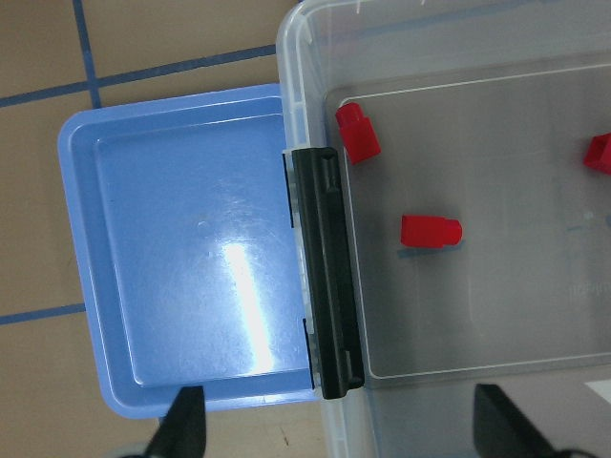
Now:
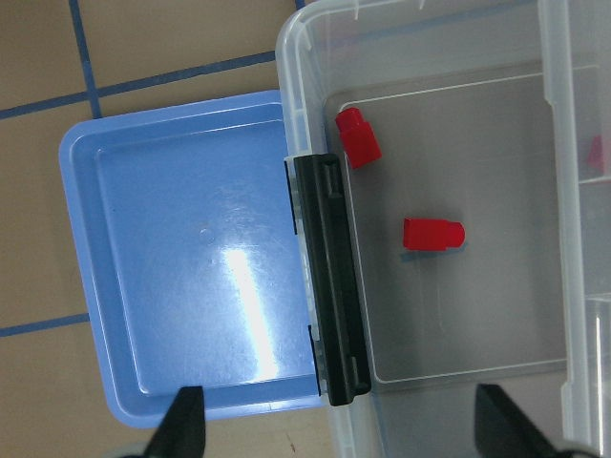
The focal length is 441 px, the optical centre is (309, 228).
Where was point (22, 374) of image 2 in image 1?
[17, 363]
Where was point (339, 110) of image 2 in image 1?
[339, 105]
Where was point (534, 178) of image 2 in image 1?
[532, 178]
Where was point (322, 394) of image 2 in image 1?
[315, 388]
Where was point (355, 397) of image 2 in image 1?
[348, 391]
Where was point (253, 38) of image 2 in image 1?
[254, 31]
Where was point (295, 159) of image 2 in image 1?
[293, 152]
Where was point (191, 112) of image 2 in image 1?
[191, 104]
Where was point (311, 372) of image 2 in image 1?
[305, 366]
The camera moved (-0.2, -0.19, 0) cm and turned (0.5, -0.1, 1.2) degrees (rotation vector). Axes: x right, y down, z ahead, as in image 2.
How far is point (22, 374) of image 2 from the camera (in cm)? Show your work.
Match in image 1: (17, 363)
Lens distortion: small
Without the rotation = (17, 363) rotated by (-0.5, 0.1, -1.2) degrees = (20, 373)
Disparity in x = 20 - 22 = -2 px, too small to triangulate
Depth ~ 51.3 cm
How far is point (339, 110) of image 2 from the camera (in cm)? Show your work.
Match in image 1: (339, 105)
Lens distortion: small
Without the rotation = (339, 105) rotated by (-0.5, 0.1, -1.2) degrees = (337, 109)
Disparity in x = 337 - 339 = -2 px, too small to triangulate
Depth ~ 46.5 cm
